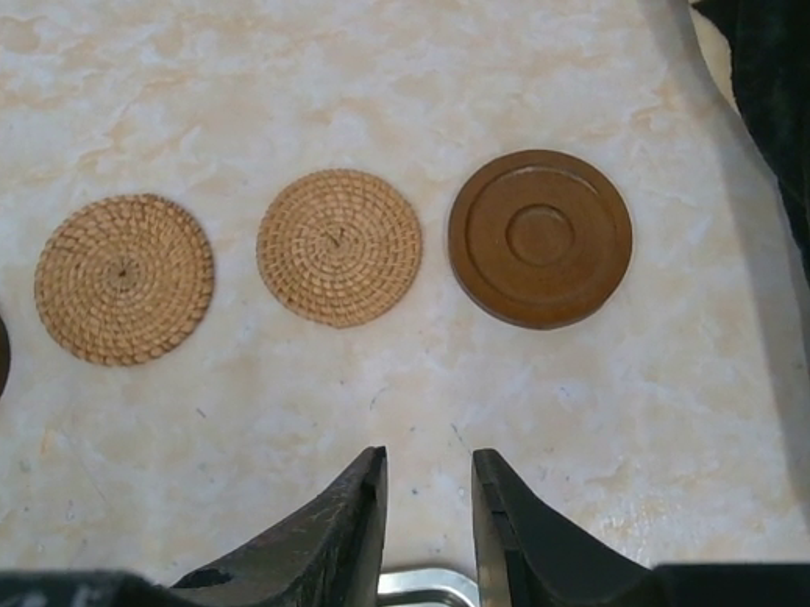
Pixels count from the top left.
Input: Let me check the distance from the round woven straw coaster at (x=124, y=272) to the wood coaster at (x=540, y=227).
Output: 251mm
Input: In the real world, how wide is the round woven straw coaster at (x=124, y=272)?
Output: 107mm
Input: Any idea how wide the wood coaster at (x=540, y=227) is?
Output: 106mm
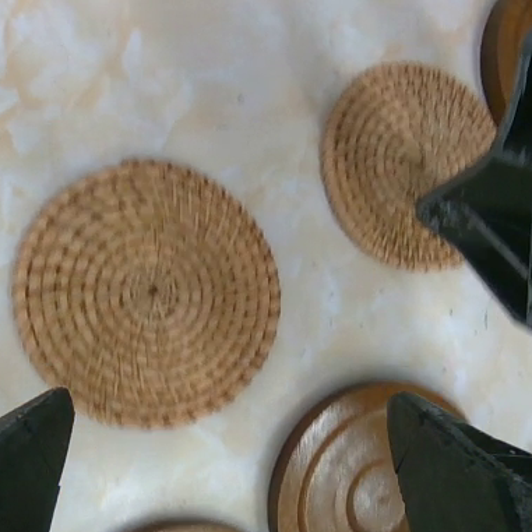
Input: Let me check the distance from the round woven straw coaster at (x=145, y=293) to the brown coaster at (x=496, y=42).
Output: 210mm
